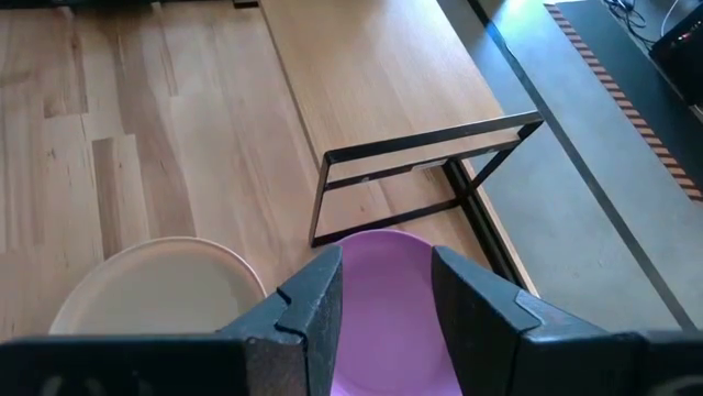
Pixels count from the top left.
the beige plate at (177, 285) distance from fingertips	321 mm
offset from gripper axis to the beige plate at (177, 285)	left by 193 mm, then down by 151 mm
